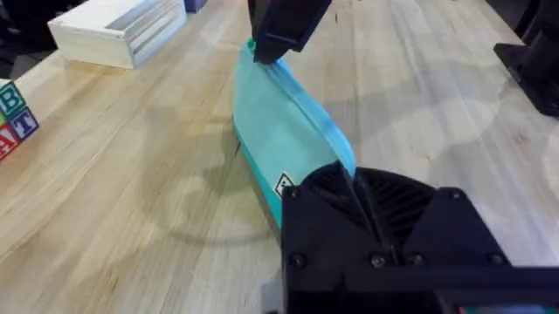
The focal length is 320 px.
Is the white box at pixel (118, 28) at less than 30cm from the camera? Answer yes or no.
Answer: no
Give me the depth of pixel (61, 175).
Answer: 31.1cm
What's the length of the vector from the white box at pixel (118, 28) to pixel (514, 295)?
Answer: 51.4cm
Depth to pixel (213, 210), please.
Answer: 29.0cm
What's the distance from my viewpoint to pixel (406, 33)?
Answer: 67.1cm
